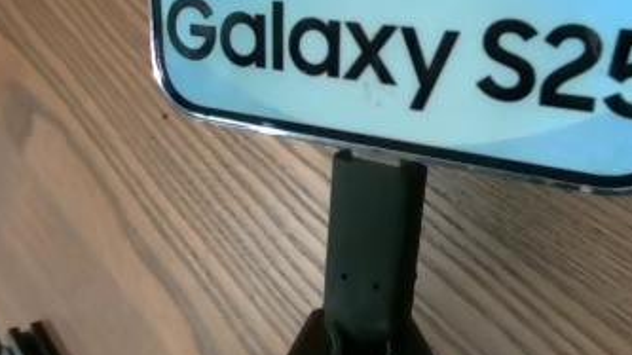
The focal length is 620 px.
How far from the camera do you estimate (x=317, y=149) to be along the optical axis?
0.740ft

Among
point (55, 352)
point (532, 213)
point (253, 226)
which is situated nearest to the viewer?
point (532, 213)

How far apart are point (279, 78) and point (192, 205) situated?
212 millimetres

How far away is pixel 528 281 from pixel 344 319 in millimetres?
101

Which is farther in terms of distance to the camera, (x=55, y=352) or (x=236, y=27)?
(x=55, y=352)

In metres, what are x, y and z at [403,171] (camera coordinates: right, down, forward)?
(0.012, -0.001, 0.082)

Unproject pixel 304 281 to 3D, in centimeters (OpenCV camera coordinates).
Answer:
(-0.4, 3.9, 23.8)

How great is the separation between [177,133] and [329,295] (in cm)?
21.0

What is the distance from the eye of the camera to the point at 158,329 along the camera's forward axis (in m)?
0.313

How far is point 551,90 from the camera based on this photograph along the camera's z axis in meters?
0.062

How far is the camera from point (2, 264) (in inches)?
17.63

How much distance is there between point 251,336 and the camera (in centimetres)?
26.3

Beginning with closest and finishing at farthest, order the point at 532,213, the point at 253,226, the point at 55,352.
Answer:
the point at 532,213, the point at 253,226, the point at 55,352

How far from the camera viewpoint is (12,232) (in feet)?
1.413

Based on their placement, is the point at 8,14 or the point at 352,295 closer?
the point at 352,295

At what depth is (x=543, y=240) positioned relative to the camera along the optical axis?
16.8 cm

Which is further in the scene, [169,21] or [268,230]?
[268,230]

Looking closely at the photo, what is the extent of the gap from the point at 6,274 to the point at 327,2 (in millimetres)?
435

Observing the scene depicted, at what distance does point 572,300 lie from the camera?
0.540 feet

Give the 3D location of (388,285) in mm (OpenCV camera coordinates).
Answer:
(10, 15, 86)

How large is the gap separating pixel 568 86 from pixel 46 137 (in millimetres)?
372

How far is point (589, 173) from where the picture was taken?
0.207 ft

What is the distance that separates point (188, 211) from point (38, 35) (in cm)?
17.8
